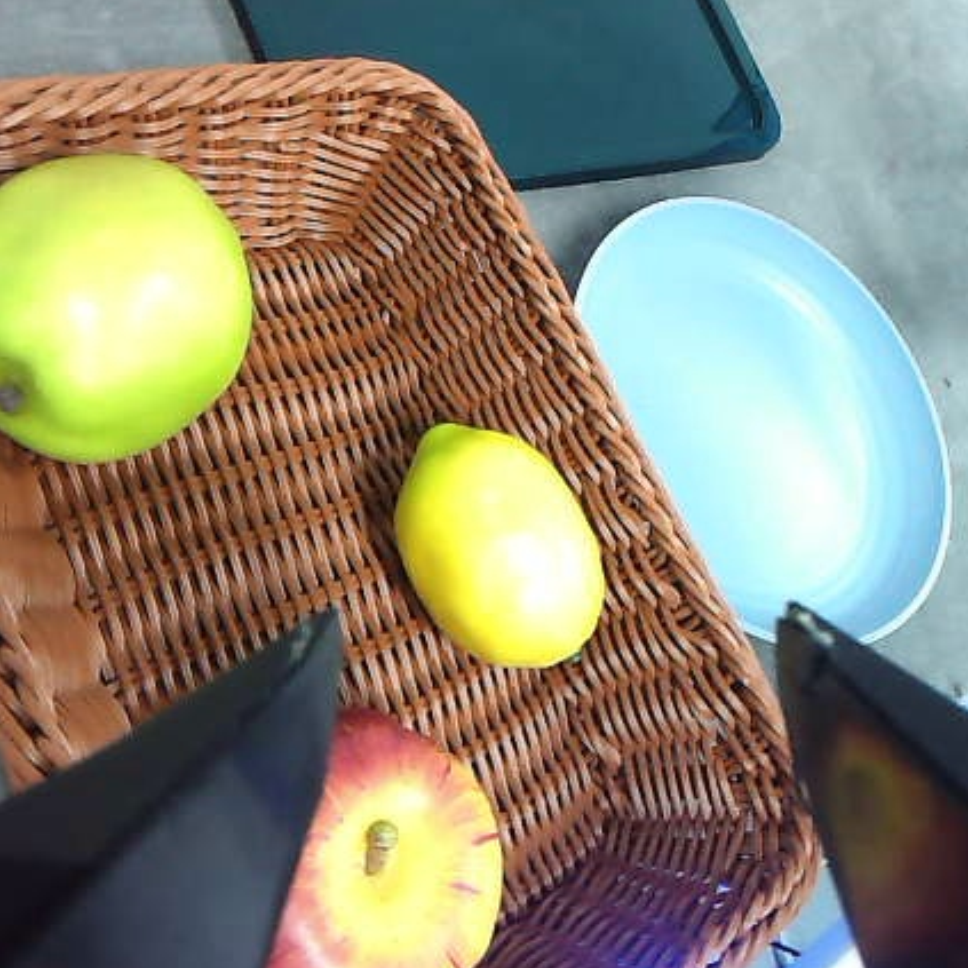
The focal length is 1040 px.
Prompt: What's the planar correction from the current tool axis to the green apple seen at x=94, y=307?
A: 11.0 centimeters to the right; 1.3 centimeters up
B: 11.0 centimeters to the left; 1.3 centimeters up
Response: B

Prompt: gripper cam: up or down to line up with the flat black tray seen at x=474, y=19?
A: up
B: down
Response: A

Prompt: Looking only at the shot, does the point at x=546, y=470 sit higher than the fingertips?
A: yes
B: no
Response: A

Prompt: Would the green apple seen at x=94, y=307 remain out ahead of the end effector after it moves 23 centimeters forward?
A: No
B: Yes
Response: A

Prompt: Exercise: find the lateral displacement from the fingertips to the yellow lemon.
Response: 1.8 centimeters to the left.

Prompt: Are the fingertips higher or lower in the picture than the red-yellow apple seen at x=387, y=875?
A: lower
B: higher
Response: B

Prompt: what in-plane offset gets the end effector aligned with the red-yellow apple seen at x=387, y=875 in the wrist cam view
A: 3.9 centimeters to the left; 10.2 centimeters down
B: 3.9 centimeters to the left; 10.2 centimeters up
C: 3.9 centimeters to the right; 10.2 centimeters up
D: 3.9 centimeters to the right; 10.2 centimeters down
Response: A

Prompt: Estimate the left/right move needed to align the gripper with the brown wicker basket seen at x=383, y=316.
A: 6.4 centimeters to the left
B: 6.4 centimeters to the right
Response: A

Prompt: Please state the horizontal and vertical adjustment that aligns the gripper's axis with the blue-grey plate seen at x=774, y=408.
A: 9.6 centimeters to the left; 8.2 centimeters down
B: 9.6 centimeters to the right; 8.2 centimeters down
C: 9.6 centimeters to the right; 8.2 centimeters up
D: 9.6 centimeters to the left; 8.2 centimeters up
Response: B

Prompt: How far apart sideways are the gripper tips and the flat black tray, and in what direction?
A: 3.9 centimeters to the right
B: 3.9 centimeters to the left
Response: B

